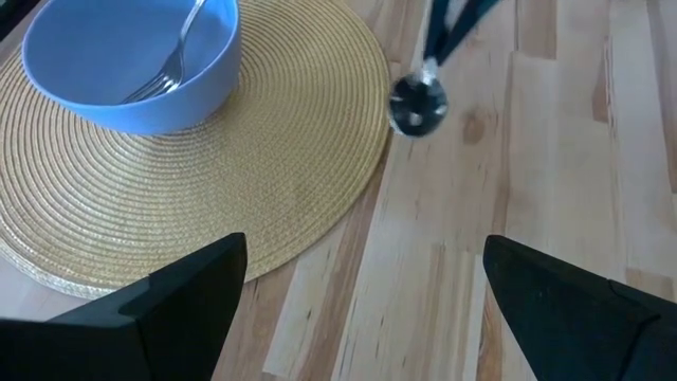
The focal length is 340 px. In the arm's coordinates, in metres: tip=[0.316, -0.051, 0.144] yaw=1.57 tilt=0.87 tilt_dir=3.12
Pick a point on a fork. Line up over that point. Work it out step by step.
Fork: at (175, 64)
Where the gripper would land: (351, 326)
Offset right in the image ≈ -0.157 m
Offset up in the image ≈ 0.215 m
Image right, in the arm's axes = (cos(yaw), sin(yaw)) = (cos(1.57), sin(1.57)) = (0.001, 1.000)
Image up, in the arm's axes = (-sin(yaw), cos(yaw)) = (-1.000, 0.001)
Move = offset right × image right + offset up × image up = -0.157 × (0.001, 1.000) + 0.215 × (-1.000, 0.001) = (-0.215, -0.157) m
Target = tip + move = (0.316, -0.051) + (-0.215, -0.157) = (0.101, -0.208) m
Length of the move = √((-0.215)² + (-0.157)²) = 0.266 m
Already lined up (within 0.02 m)? 0.266 ≥ 0.02, so no
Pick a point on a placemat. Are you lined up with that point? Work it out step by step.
Placemat: at (266, 159)
Where the gripper would land: (351, 326)
Offset right in the image ≈ -0.070 m
Offset up in the image ≈ 0.130 m
Image right, in the arm's axes = (cos(yaw), sin(yaw)) = (cos(1.57), sin(1.57)) = (0.001, 1.000)
Image up, in the arm's axes = (-sin(yaw), cos(yaw)) = (-1.000, 0.001)
Move = offset right × image right + offset up × image up = -0.070 × (0.001, 1.000) + 0.130 × (-1.000, 0.001) = (-0.130, -0.070) m
Target = tip + move = (0.316, -0.051) + (-0.130, -0.070) = (0.186, -0.121) m
Length of the move = √((-0.130)² + (-0.070)²) = 0.148 m
Lined up (within 0.02 m)? 0.148 ≥ 0.02, so no
